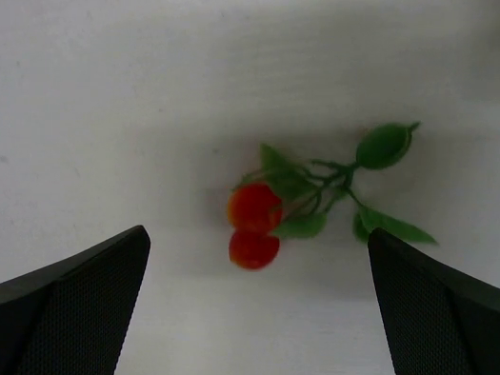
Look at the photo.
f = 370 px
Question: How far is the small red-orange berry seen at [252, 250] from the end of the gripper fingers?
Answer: 2.4cm

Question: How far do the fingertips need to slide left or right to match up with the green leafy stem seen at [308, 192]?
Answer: right by 2.2cm

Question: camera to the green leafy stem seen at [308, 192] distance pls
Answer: 17.1cm

